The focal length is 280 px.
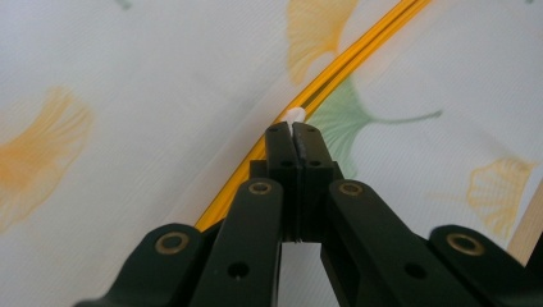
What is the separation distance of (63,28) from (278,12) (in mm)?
96

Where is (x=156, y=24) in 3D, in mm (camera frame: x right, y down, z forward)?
(-52, -59, 126)

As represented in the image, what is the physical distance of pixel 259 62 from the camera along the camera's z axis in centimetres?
13.3

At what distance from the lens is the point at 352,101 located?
136 millimetres

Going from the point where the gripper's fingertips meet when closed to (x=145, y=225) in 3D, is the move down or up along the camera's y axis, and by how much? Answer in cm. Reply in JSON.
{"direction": "down", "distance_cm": 2.3}

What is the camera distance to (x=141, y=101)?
4.73 inches

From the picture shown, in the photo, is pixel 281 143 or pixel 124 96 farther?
pixel 124 96

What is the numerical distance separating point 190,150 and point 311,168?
0.232 feet

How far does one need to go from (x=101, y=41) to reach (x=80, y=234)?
8.2cm

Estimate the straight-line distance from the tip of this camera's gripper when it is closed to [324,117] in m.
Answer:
0.04

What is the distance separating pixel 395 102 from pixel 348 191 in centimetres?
9.3

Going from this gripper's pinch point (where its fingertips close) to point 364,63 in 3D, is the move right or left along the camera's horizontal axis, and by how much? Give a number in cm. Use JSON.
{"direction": "right", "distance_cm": 3.7}

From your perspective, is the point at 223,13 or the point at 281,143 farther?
the point at 223,13

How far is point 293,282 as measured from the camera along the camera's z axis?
111mm

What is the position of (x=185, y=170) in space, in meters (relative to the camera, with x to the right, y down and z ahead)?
(-0.037, 0.008, 0.120)

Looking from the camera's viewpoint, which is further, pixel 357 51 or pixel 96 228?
pixel 357 51

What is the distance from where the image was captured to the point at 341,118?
0.13m

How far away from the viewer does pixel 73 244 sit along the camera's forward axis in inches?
4.15

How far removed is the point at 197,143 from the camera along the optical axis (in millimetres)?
123

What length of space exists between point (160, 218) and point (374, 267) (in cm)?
9.3

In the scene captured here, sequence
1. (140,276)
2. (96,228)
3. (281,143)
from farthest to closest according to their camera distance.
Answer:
(96,228) → (281,143) → (140,276)

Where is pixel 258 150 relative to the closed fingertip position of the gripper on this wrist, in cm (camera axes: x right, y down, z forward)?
(-1.6, -0.8, 0.9)

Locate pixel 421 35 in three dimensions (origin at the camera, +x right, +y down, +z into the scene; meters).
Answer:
(0.081, -0.063, 0.147)

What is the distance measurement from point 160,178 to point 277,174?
0.222 feet

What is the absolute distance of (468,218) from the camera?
131 mm

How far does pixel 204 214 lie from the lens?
0.11 meters

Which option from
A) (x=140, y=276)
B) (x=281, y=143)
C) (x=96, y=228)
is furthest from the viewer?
(x=96, y=228)
